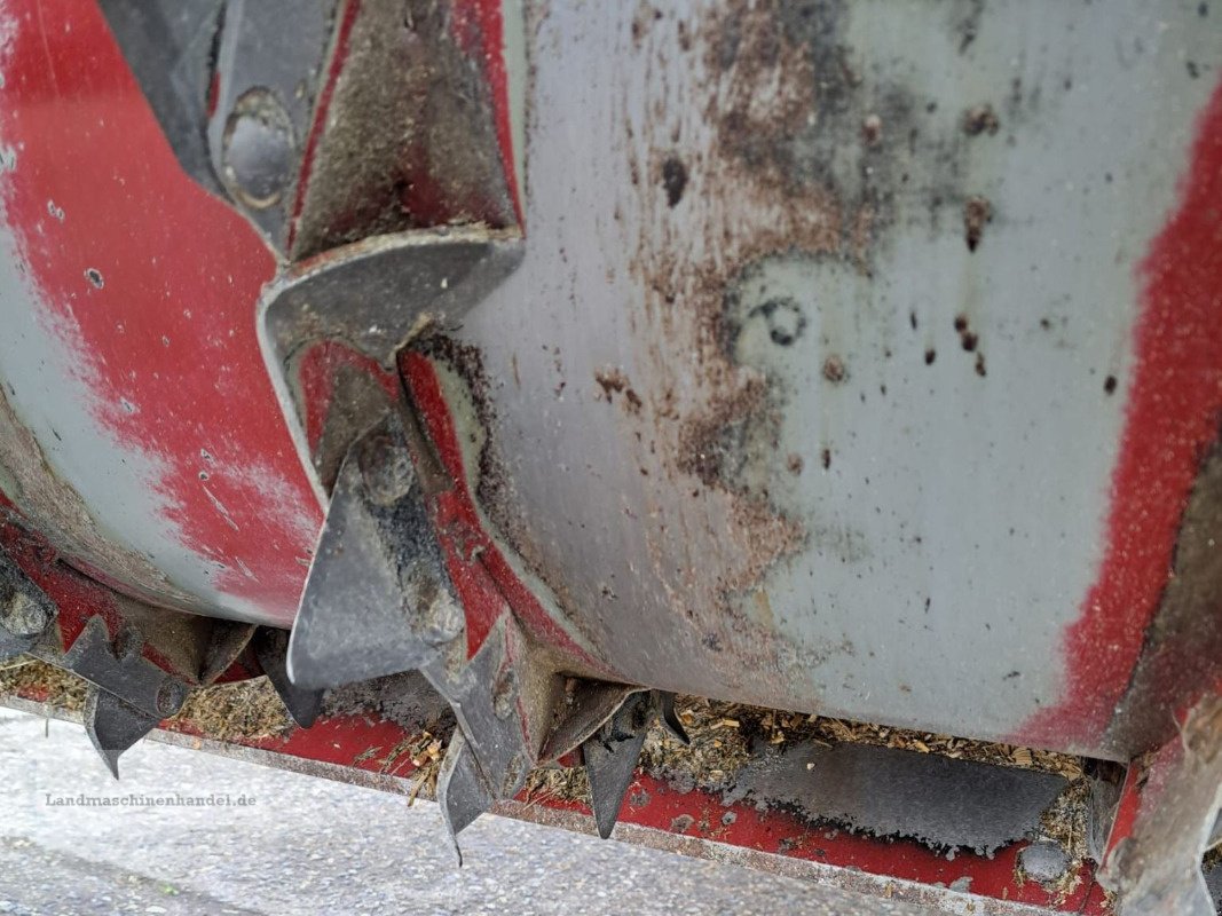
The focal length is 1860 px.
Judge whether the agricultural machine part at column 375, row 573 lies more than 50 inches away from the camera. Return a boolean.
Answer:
False
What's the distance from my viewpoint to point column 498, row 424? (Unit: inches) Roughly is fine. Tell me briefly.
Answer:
32 inches.
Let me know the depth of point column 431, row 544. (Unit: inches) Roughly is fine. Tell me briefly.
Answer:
Somewhere near 33 inches.
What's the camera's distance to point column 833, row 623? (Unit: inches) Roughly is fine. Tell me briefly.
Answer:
Approximately 32 inches.
